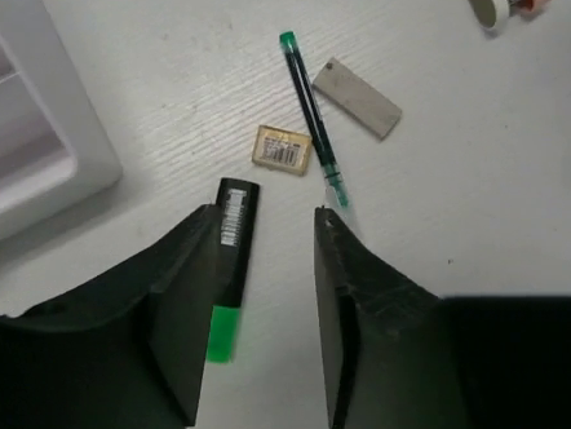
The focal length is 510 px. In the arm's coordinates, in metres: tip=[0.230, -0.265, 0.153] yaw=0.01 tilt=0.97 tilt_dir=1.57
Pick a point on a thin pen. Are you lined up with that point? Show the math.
Thin pen: pixel (313, 118)
Spot straight below the gripper: (273, 211)
Error right in the image ≈ 0.025 m
Error up in the image ≈ 0.056 m
Image right, in the arm's axes = (cos(yaw), sin(yaw)) = (cos(0.01), sin(0.01)) = (1.000, 0.010)
Image up, in the arm's axes = (-sin(yaw), cos(yaw)) = (-0.010, 1.000)
Move = error right * image right + error up * image up = 0.025 * (1.000, 0.010) + 0.056 * (-0.010, 1.000) = (0.024, 0.056) m
New position = tip + move = (0.230, -0.265) + (0.024, 0.056) = (0.254, -0.209) m
Length of the move = sqrt(0.024^2 + 0.056^2) = 0.061 m
Lined up (within 0.02 m)? 0.061 >= 0.02, so no
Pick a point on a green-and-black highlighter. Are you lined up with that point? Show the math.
Green-and-black highlighter: pixel (226, 266)
Spot straight below the gripper: (273, 211)
Error right in the image ≈ -0.026 m
Error up in the image ≈ -0.031 m
Image right, in the arm's axes = (cos(yaw), sin(yaw)) = (cos(0.01), sin(0.01)) = (1.000, 0.010)
Image up, in the arm's axes = (-sin(yaw), cos(yaw)) = (-0.010, 1.000)
Move = error right * image right + error up * image up = -0.026 * (1.000, 0.010) + (-0.031) * (-0.010, 1.000) = (-0.026, -0.031) m
New position = tip + move = (0.230, -0.265) + (-0.026, -0.031) = (0.204, -0.296) m
Length of the move = sqrt((-0.026)^2 + (-0.031)^2) = 0.040 m
Lined up (within 0.02 m)? 0.040 >= 0.02, so no
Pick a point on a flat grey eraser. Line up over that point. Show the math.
Flat grey eraser: pixel (357, 97)
Spot straight below the gripper: (273, 211)
Error right in the image ≈ 0.051 m
Error up in the image ≈ 0.067 m
Image right, in the arm's axes = (cos(yaw), sin(yaw)) = (cos(0.01), sin(0.01)) = (1.000, 0.010)
Image up, in the arm's axes = (-sin(yaw), cos(yaw)) = (-0.010, 1.000)
Move = error right * image right + error up * image up = 0.051 * (1.000, 0.010) + 0.067 * (-0.010, 1.000) = (0.050, 0.068) m
New position = tip + move = (0.230, -0.265) + (0.050, 0.068) = (0.280, -0.197) m
Length of the move = sqrt(0.050^2 + 0.068^2) = 0.084 m
Lined up already (within 0.02 m)? 0.084 >= 0.02, so no
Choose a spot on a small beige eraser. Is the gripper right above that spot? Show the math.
Small beige eraser: pixel (282, 149)
Spot straight below the gripper: (273, 211)
Error right in the image ≈ 0.005 m
Error up in the image ≈ 0.037 m
Image right, in the arm's axes = (cos(yaw), sin(yaw)) = (cos(0.01), sin(0.01)) = (1.000, 0.010)
Image up, in the arm's axes = (-sin(yaw), cos(yaw)) = (-0.010, 1.000)
Move = error right * image right + error up * image up = 0.005 * (1.000, 0.010) + 0.037 * (-0.010, 1.000) = (0.005, 0.037) m
New position = tip + move = (0.230, -0.265) + (0.005, 0.037) = (0.235, -0.228) m
Length of the move = sqrt(0.005^2 + 0.037^2) = 0.037 m
Lined up (within 0.02 m)? 0.037 >= 0.02, so no
